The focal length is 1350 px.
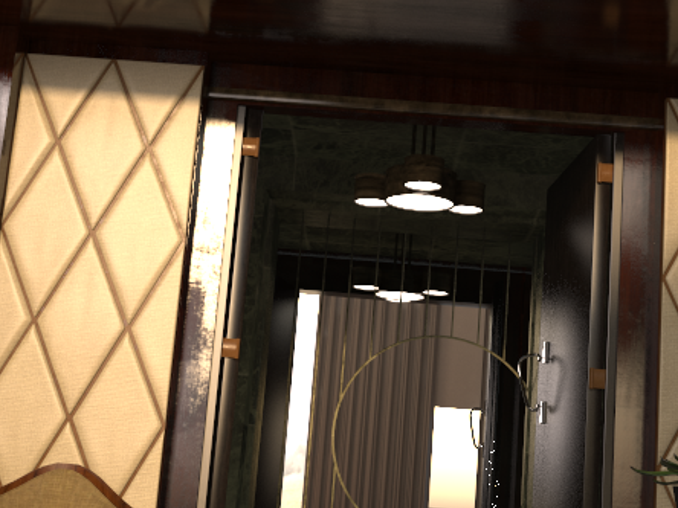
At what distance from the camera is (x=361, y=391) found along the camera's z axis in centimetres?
610

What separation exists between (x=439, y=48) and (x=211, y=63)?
2.62 ft

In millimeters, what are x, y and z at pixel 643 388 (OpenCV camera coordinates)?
(956, 421, 4313)

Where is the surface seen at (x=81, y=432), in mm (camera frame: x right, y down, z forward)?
(-793, 550, 4160)

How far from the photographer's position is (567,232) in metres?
4.84

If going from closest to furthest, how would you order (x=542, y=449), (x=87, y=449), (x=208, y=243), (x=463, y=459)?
(x=87, y=449)
(x=208, y=243)
(x=542, y=449)
(x=463, y=459)

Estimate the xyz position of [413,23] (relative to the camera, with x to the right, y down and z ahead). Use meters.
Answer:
(0.22, -0.69, 4.06)

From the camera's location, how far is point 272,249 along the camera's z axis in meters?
6.07

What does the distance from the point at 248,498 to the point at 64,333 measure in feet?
6.08

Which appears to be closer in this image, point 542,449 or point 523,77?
point 523,77

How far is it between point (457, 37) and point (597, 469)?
1423mm

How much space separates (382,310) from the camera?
618cm

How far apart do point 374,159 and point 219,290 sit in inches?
67.2

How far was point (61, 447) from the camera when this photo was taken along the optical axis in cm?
415

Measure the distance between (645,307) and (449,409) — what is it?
1.86 metres

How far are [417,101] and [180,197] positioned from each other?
85 centimetres

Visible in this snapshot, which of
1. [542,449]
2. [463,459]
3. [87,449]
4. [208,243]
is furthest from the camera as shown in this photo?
[463,459]

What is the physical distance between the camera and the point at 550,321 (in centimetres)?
499

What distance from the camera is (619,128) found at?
4486mm

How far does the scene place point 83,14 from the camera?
4195 mm

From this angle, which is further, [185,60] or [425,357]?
[425,357]

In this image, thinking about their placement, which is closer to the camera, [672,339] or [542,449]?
[672,339]

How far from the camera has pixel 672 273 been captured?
13.9 ft
